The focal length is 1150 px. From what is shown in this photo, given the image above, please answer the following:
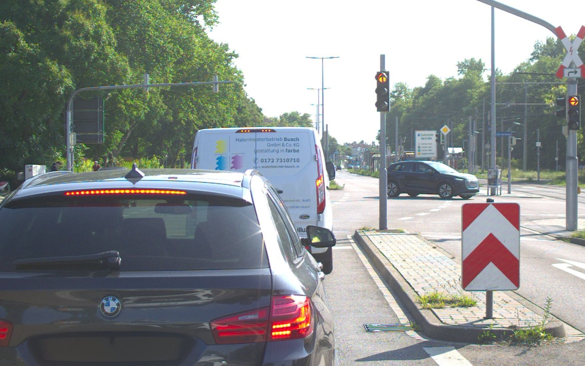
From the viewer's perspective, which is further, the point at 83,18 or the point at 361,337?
the point at 83,18

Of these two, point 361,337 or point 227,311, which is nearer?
point 227,311

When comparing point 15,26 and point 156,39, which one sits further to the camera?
point 156,39

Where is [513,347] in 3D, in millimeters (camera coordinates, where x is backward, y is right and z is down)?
(-9373, 1812, 1336)

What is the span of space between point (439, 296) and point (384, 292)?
1.91 metres

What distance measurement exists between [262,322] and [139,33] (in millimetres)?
62996

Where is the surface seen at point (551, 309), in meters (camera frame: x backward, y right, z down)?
(-11.54, 2.61, 1.27)

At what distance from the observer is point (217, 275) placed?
4.74 metres

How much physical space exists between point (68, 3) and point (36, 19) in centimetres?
185

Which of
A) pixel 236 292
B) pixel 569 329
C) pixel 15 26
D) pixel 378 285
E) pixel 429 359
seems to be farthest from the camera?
pixel 15 26

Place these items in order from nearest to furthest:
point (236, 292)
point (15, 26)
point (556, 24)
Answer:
point (236, 292) < point (556, 24) < point (15, 26)

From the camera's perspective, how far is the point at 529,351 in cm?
946

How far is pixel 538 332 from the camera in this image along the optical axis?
934 cm

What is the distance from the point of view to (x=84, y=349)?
4685 mm

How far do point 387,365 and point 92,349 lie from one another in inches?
168

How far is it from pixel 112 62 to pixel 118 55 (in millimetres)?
879

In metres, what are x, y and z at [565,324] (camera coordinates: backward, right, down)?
(-9.74, 2.32, 1.19)

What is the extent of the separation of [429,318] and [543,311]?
1064mm

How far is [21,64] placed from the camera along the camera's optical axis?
55.1 m

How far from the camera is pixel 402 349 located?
935cm

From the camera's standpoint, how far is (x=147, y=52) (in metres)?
65.7

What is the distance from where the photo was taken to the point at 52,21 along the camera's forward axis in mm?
58885

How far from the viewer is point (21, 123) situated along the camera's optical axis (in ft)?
191
